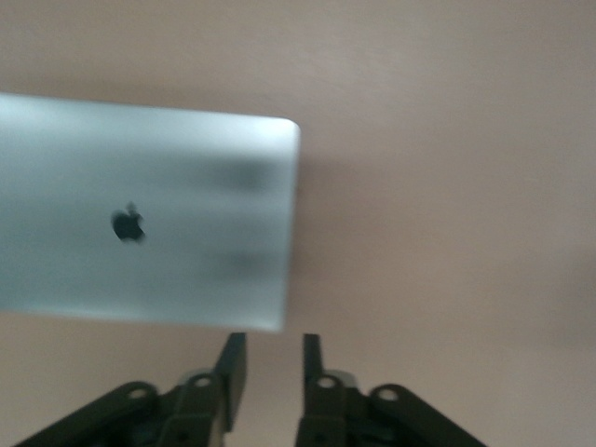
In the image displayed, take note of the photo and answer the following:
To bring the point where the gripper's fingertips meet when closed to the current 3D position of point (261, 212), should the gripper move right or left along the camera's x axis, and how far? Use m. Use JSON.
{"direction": "left", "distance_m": 0.026}

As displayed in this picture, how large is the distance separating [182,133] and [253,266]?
0.139 meters

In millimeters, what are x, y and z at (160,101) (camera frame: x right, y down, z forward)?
(-122, -108, 313)

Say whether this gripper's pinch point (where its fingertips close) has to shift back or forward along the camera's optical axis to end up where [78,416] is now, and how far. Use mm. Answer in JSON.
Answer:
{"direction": "back", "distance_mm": 65}

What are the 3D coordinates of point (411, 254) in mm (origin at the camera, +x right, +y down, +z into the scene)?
(111, 30, 360)

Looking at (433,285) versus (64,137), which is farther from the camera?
(433,285)

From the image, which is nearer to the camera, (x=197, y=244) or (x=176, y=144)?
(x=176, y=144)

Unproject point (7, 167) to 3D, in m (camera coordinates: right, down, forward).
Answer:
(-0.262, -0.052, 0.320)

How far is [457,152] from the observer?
0.331 metres

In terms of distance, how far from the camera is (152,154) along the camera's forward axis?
0.316m

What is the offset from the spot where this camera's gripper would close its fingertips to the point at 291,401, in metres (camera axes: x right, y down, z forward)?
(0.000, 0.144, 0.249)

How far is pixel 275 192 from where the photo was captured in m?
0.330

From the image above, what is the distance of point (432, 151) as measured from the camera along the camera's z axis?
33.0 centimetres

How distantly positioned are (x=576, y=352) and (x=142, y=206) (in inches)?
19.19

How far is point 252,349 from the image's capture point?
1.279ft

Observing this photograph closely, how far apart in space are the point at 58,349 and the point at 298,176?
0.320 m

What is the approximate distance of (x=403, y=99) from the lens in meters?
0.316

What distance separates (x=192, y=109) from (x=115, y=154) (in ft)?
0.257

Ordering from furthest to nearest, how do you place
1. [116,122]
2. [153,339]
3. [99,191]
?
1. [153,339]
2. [99,191]
3. [116,122]

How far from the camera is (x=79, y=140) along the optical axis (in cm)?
31.2

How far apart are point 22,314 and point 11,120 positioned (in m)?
0.199

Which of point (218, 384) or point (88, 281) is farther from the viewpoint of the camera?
point (88, 281)

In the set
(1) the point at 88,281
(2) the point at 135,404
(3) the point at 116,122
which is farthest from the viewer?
(1) the point at 88,281

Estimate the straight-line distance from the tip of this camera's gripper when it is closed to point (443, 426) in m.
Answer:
0.085

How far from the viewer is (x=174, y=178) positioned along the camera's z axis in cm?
32.3

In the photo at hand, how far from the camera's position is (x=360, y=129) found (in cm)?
32.3
